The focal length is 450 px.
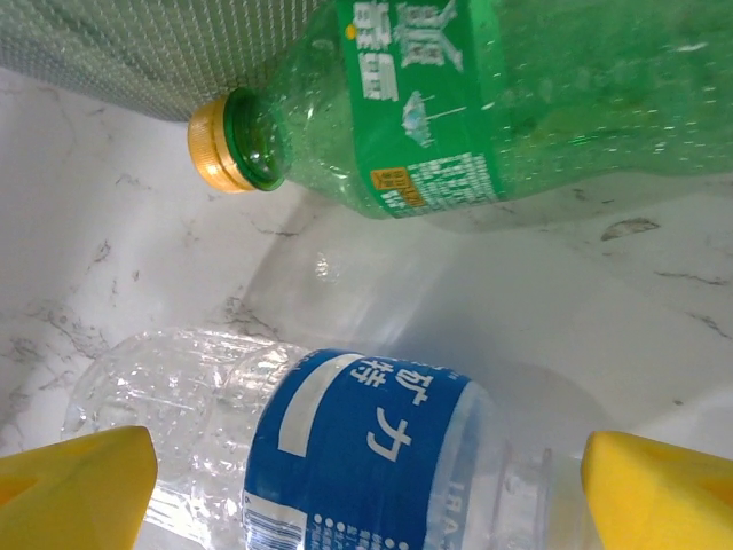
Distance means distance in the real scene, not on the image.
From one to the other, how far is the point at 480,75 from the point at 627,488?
0.082 m

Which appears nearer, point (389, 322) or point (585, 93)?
point (585, 93)

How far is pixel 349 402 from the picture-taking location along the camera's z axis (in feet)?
0.351

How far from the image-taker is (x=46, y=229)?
238 mm

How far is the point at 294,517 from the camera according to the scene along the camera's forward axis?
100 mm

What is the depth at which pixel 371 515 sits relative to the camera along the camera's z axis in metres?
0.094

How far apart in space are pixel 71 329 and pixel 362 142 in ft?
0.663

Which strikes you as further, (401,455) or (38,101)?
(38,101)

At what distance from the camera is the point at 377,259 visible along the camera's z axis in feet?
0.530

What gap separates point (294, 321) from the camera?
174 mm

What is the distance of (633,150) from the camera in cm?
9.5

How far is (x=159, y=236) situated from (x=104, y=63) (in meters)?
0.092

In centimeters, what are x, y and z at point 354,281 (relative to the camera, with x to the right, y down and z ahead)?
(-0.4, 0.1, 16.5)

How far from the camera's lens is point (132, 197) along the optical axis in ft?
0.697

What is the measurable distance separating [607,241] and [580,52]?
6.4 centimetres

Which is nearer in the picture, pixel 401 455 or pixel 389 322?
pixel 401 455

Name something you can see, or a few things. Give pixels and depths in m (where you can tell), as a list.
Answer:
- green bottle (515, 103): 0.091 m
- clear bottle (367, 447)

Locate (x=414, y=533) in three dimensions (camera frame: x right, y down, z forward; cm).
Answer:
(1.0, 5.1, 9.0)
